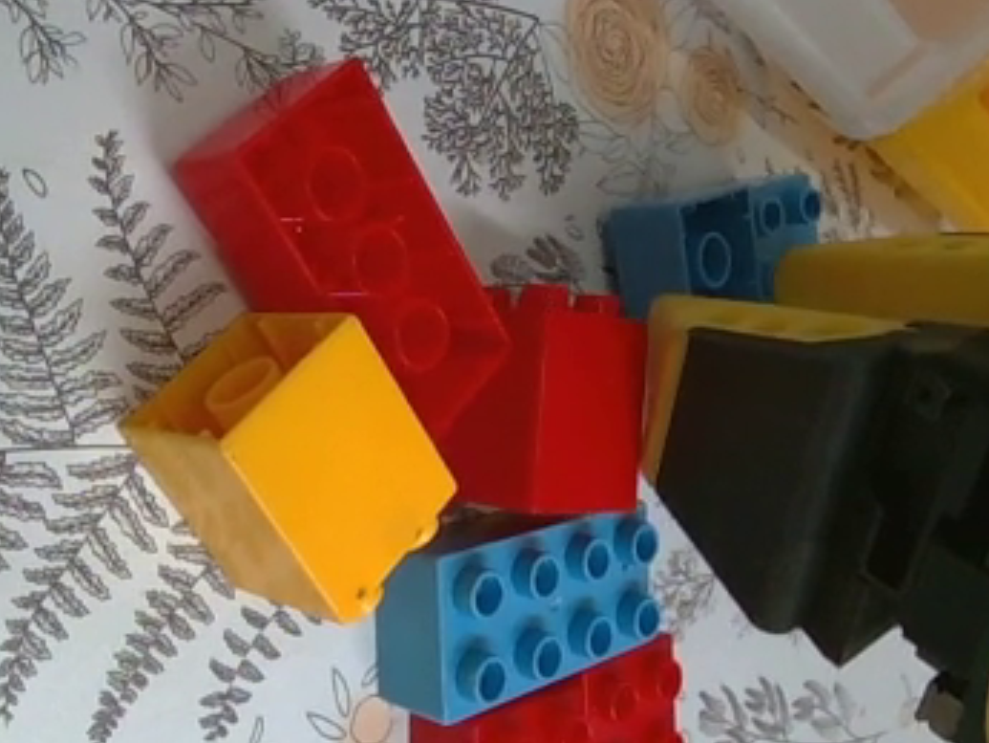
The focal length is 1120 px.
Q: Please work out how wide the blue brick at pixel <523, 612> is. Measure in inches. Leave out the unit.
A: 1.2
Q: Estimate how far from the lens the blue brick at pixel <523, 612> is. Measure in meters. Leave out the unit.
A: 0.218
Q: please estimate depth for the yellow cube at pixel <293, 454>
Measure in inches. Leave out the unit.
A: 6.5
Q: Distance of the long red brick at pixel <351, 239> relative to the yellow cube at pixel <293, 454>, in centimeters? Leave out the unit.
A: 3.9
